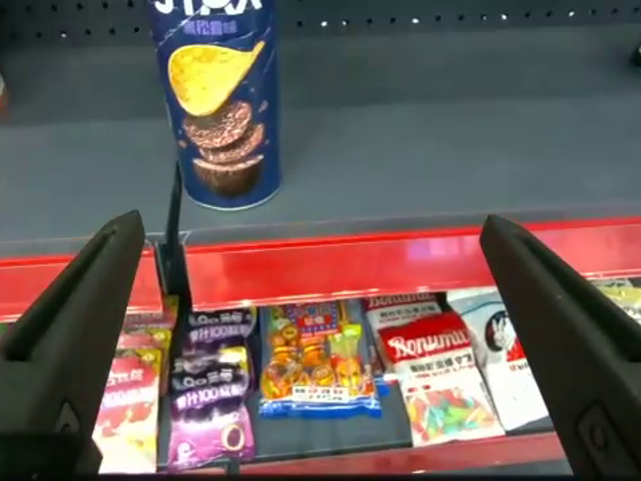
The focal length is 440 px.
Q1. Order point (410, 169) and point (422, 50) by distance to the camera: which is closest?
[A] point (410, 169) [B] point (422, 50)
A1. A

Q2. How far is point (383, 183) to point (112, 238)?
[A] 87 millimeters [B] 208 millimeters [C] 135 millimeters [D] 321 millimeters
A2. B

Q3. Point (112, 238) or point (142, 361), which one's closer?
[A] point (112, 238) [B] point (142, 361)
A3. A

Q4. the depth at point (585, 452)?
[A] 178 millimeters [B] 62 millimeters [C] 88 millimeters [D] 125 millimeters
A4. C

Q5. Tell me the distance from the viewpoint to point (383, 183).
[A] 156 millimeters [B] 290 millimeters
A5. B

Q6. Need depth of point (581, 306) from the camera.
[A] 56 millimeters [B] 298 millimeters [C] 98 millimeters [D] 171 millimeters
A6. C

